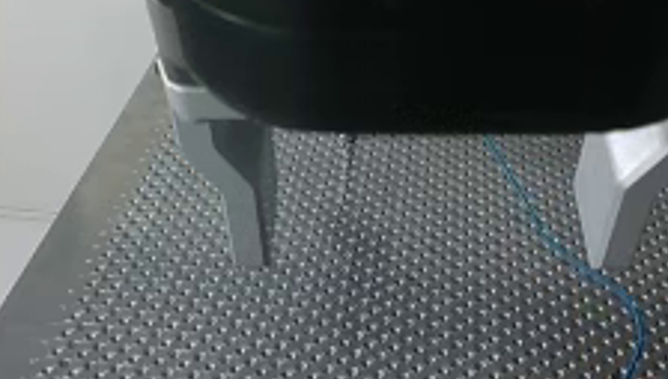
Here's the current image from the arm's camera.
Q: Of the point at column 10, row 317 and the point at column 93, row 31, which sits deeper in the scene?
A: point at column 93, row 31
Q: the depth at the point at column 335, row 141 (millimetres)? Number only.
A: 968
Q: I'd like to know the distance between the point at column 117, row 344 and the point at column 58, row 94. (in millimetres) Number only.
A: 1121
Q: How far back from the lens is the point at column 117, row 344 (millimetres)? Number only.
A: 717
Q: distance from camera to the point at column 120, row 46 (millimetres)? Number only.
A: 1658
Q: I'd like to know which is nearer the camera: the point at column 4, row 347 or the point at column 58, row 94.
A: point at column 4, row 347
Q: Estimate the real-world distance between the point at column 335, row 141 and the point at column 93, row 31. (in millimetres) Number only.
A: 840
